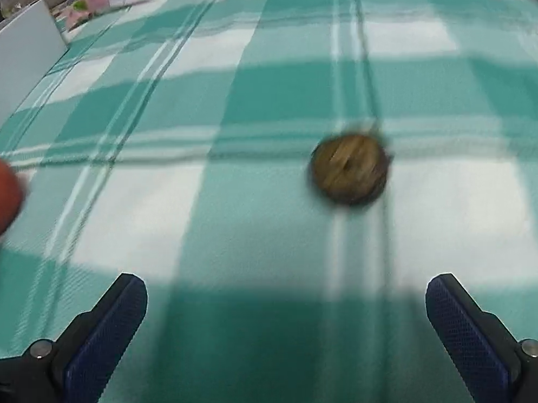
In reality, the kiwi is 3.7 cm wide.
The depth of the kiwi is 14.5 cm.
